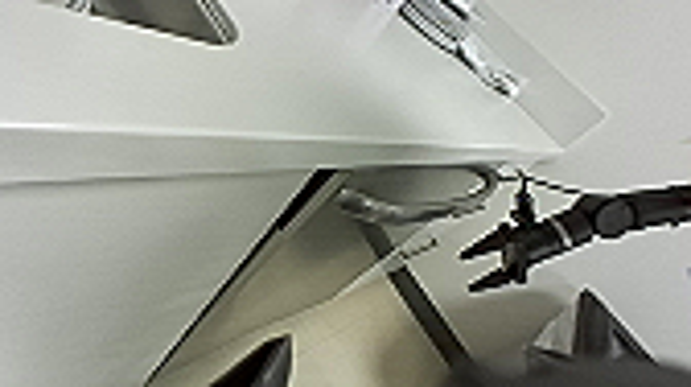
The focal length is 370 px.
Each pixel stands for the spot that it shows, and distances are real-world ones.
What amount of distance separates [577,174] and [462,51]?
1.819 ft

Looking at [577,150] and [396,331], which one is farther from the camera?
[396,331]

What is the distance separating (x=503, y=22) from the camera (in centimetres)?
127.6

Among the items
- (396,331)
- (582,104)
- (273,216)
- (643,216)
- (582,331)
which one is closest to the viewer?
(273,216)

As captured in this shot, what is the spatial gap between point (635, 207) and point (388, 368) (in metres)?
1.030

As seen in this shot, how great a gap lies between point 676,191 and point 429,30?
2.106 ft

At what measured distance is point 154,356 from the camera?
694 millimetres

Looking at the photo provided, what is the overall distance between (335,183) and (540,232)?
1.308 feet

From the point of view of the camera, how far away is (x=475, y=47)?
3.633ft

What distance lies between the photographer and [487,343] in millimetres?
1454

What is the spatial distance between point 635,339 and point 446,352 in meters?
0.671

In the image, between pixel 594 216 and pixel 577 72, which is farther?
pixel 577 72

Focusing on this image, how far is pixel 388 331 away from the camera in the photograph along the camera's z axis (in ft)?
4.905

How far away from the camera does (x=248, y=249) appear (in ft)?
1.676

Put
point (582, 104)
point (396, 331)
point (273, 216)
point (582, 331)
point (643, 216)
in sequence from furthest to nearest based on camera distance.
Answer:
point (396, 331)
point (582, 104)
point (582, 331)
point (643, 216)
point (273, 216)

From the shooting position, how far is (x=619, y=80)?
1113 mm

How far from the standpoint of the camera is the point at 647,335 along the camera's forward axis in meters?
1.147

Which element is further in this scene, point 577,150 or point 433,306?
point 433,306

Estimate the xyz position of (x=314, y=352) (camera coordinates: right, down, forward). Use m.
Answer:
(-0.102, 0.528, 1.243)

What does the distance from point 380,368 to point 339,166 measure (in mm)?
1178

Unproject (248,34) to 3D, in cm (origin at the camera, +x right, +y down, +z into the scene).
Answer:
(-9.5, -15.7, 37.0)

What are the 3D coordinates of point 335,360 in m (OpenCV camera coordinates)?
(-0.034, 0.565, 1.265)

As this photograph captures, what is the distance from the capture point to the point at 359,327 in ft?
4.671
